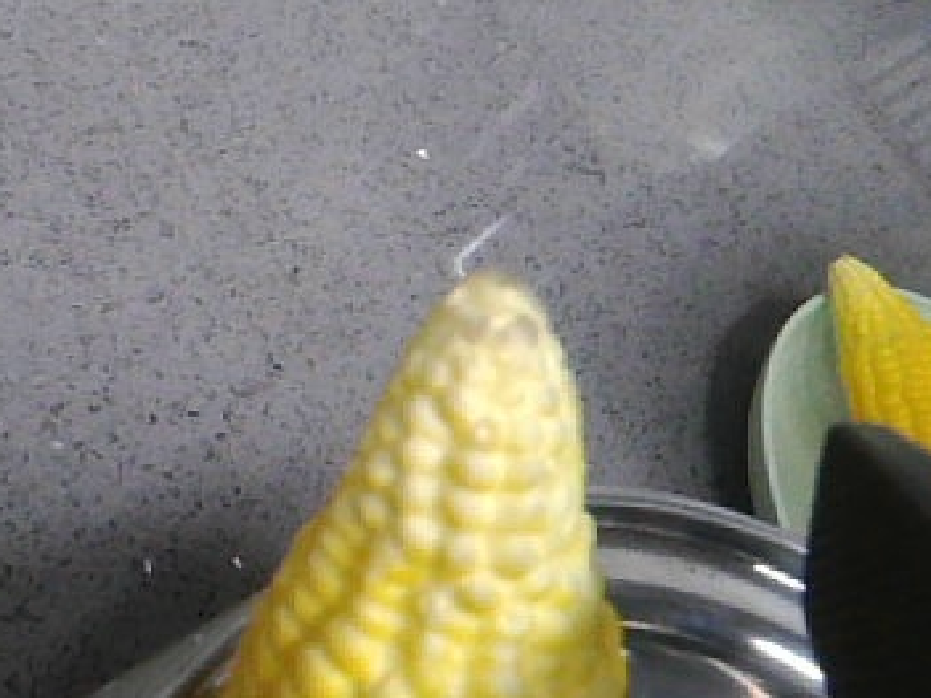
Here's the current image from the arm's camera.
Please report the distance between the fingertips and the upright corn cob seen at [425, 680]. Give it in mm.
About 38 millimeters.
